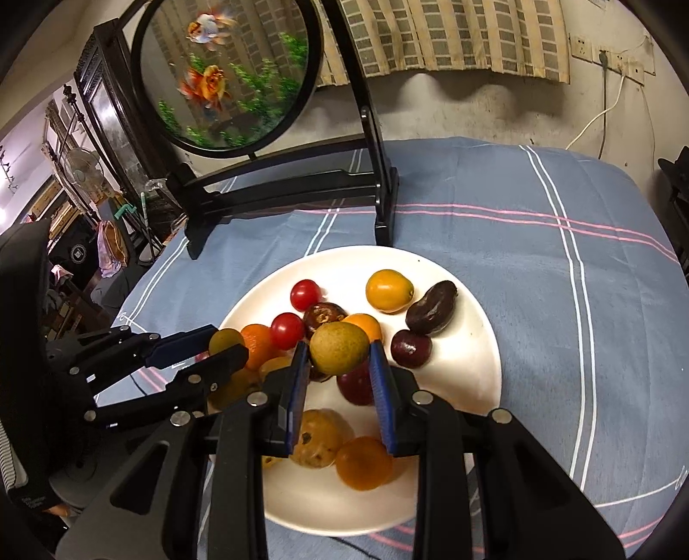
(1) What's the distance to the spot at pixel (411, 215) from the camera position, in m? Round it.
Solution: 0.31
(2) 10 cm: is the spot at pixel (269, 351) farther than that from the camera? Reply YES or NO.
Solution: YES
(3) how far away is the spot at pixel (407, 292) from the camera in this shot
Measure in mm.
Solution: 216
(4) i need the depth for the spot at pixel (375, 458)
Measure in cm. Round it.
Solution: 14
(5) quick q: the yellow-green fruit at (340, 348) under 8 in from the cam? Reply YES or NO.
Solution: YES
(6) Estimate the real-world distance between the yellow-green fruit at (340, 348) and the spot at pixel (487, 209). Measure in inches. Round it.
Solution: 10
